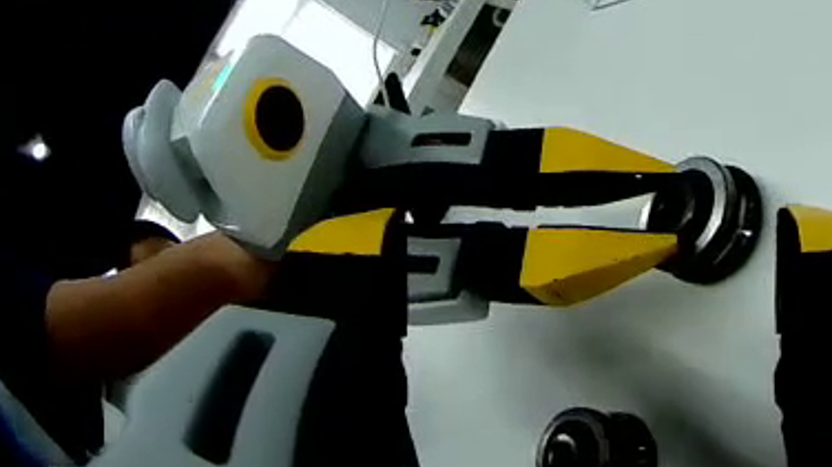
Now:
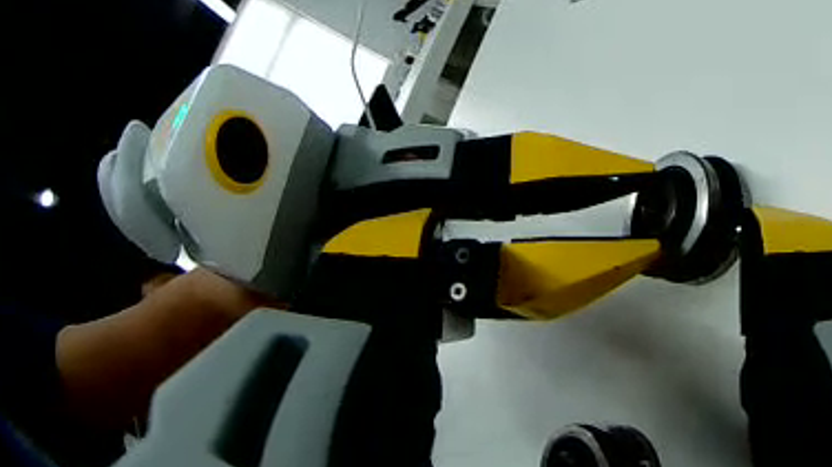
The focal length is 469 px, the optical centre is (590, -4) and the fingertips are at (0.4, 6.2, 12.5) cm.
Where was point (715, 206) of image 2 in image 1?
[731, 209]
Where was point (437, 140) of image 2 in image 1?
[468, 128]
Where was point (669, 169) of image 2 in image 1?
[689, 172]
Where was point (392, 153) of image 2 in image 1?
[423, 137]
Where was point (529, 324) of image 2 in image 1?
[542, 310]
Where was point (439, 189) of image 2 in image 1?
[466, 174]
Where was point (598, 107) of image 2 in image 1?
[618, 111]
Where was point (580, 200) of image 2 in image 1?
[599, 195]
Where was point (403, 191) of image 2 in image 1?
[429, 174]
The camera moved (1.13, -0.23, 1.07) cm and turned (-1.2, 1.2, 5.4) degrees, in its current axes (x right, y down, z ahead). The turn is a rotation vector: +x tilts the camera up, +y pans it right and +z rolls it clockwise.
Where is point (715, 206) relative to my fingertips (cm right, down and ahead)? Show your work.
Same point in image 1: (731, 209)
Lens distortion: too large to triangulate
Depth by eye ~ 11.8 cm
Right of the camera ~ 3.5 cm
Down from the camera ~ 5.8 cm
Offset = (right, down, depth) - fingertips = (3.5, 5.8, 11.8) - (0.4, 6.2, 12.5) = (3.1, -0.4, -0.7) cm
Between the fingers? maybe
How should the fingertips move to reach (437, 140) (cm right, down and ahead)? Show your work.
Same point in image 1: (468, 128)
Lens distortion: too large to triangulate
Depth by eye ~ 16.0 cm
Right of the camera ~ -5.7 cm
Down from the camera ~ 5.3 cm
Offset = (right, down, depth) - fingertips = (-5.7, 5.3, 16.0) - (0.4, 6.2, 12.5) = (-6.1, -0.9, 3.5) cm
Between the fingers? no
